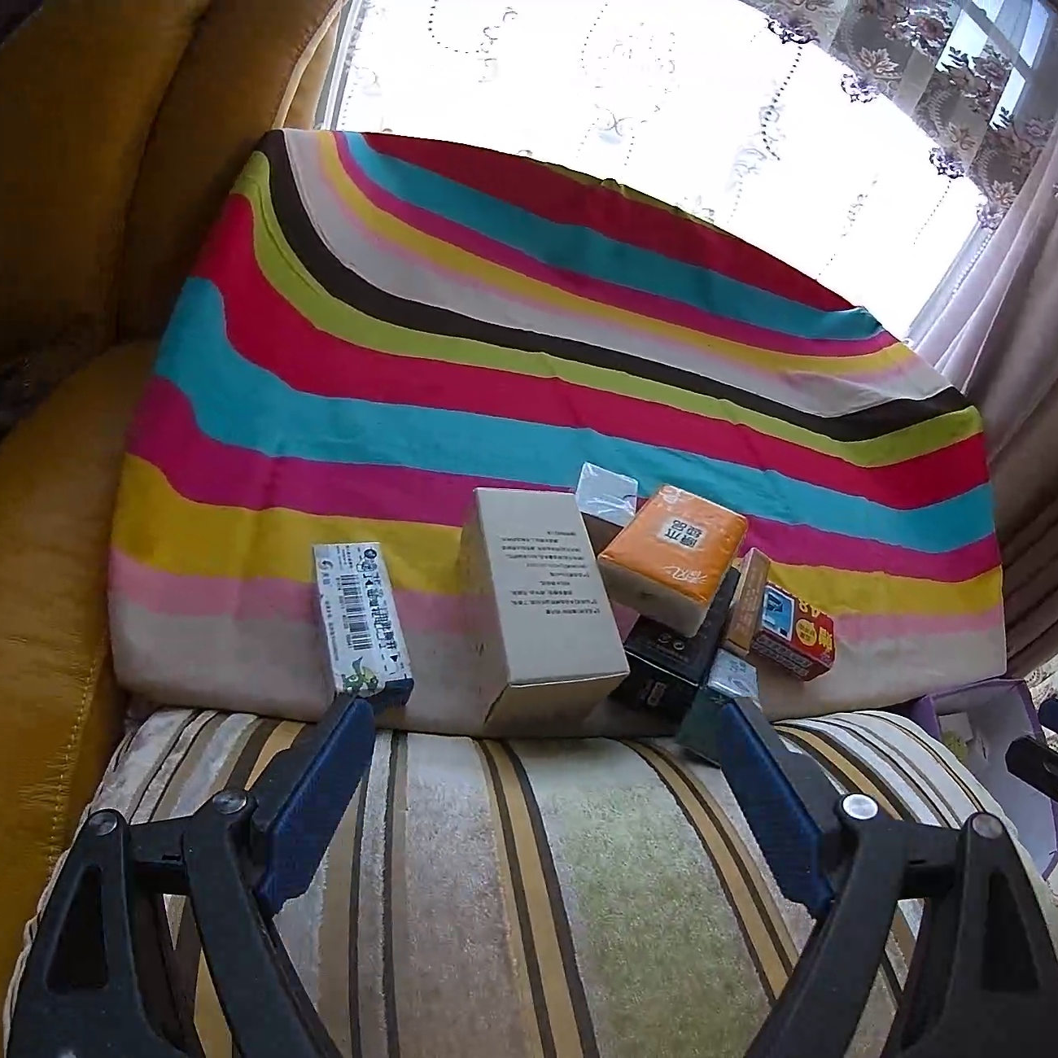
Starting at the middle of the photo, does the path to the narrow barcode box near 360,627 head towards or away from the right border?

away from

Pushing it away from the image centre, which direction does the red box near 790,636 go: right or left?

right

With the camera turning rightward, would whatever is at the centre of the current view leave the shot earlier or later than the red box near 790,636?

earlier

